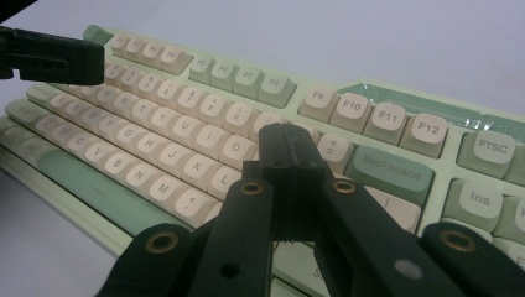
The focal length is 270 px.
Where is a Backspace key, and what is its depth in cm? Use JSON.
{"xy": [390, 173], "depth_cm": 12.3}
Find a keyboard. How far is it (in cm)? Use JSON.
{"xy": [186, 124], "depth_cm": 16.3}
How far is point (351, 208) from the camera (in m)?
0.066
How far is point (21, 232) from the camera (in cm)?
17.6
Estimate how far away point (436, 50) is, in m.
0.209
